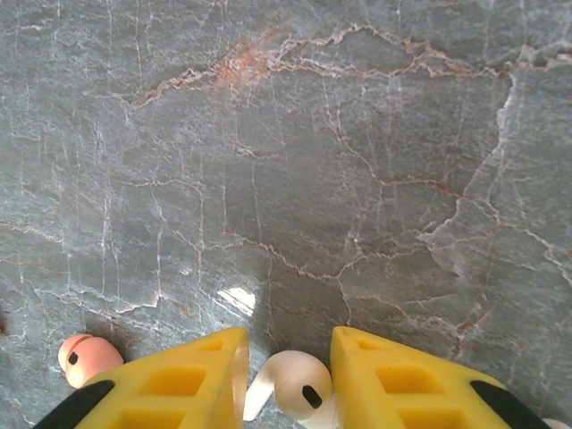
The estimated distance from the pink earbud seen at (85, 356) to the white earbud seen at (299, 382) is 68 mm.
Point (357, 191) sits 85 mm from the camera.
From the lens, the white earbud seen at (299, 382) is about 88 mm away.
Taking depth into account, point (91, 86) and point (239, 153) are 52 mm apart.
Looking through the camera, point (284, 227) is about 92 mm away.
